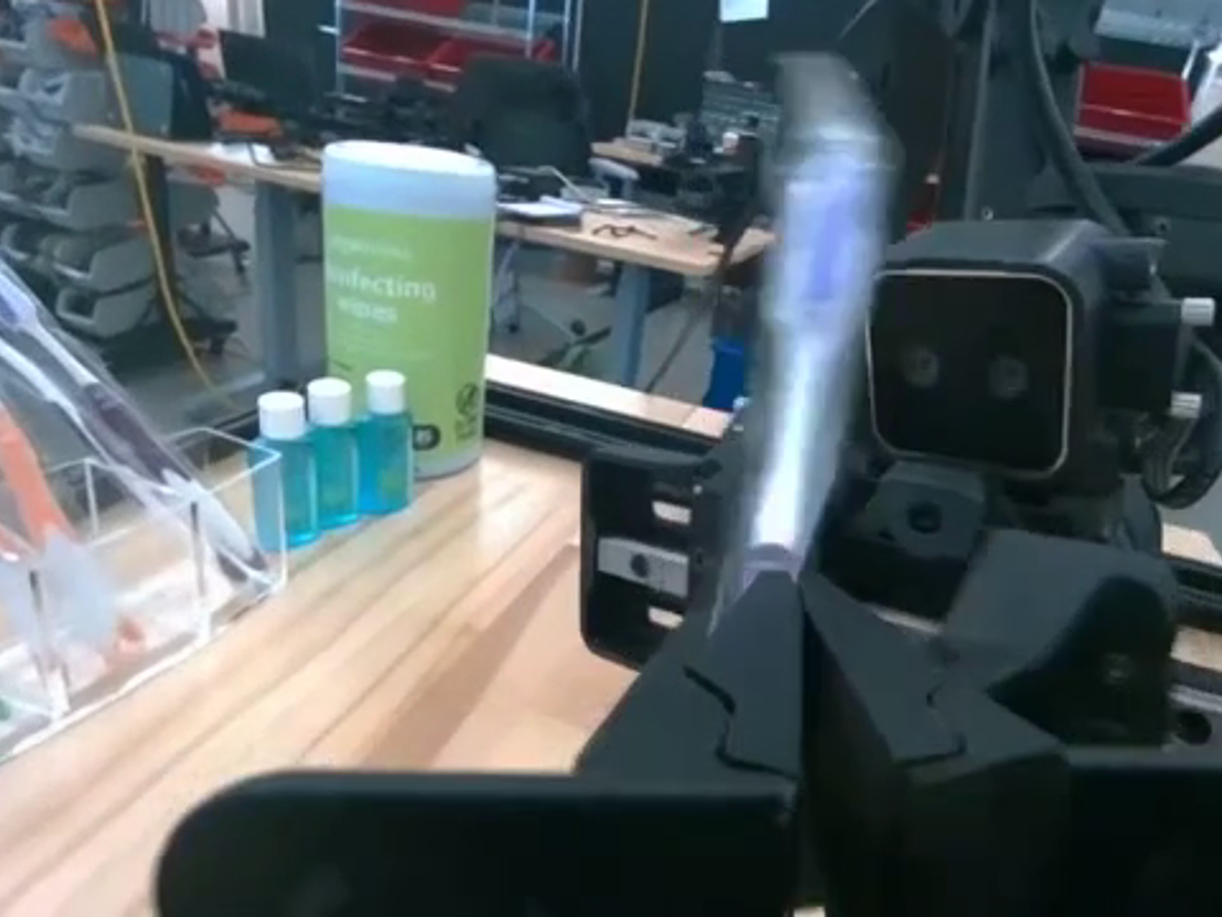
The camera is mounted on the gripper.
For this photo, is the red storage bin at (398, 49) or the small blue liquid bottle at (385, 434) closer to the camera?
the small blue liquid bottle
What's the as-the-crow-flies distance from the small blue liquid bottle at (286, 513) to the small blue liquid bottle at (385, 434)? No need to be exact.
75 millimetres
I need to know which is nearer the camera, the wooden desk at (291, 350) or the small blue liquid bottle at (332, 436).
the small blue liquid bottle
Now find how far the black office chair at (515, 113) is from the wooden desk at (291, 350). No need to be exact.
1172 millimetres
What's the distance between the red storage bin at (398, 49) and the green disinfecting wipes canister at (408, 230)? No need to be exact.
4511 millimetres
